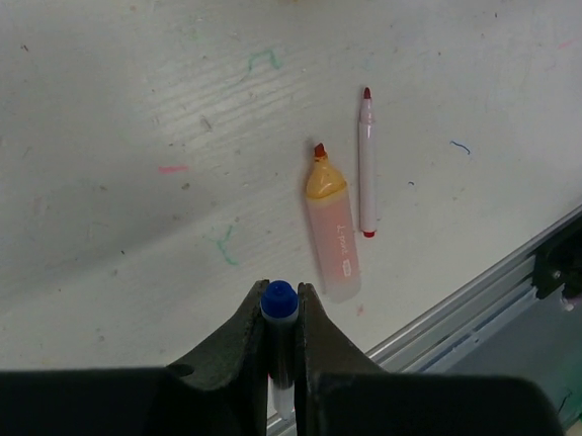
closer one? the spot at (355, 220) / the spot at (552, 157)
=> Looks like the spot at (355, 220).
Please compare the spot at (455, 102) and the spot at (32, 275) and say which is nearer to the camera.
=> The spot at (32, 275), it seems.
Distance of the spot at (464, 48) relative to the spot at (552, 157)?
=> Roughly 15.6 centimetres in a straight line.
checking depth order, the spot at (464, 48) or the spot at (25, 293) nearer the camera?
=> The spot at (25, 293) is closer to the camera.
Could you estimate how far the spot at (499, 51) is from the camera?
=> About 23.7 centimetres.
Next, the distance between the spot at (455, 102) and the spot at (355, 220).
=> ~9.5 centimetres
